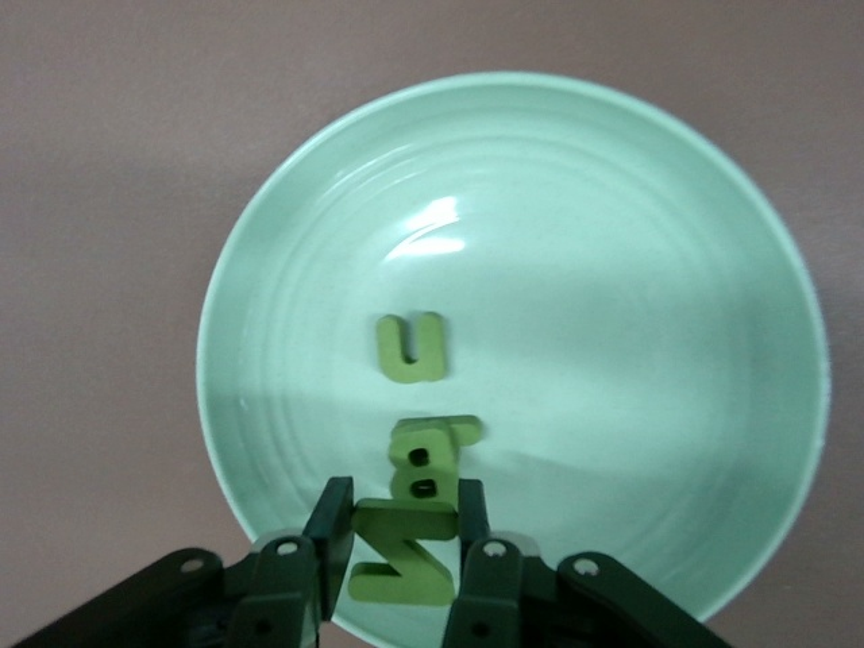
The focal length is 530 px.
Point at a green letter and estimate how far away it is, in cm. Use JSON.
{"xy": [400, 567], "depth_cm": 14.8}
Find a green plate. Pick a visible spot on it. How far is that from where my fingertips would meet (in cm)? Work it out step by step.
Where the fingertips would meet: at (403, 527), depth: about 16.4 cm
Green plate: at (606, 270), depth: about 17.7 cm
Ahead = object depth - fingertip depth = 17.7 - 16.4 = 1.3 cm
Right of the fingertips: about 6.8 cm
Down from the fingertips: about -8.2 cm
Straight-line distance = sqrt(ahead^2 + right^2 + down^2) = sqrt(1.3^2 + 6.8^2 + (-8.2)^2) = 10.7 cm
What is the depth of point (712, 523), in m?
0.175
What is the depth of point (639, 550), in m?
0.186
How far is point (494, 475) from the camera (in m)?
0.195
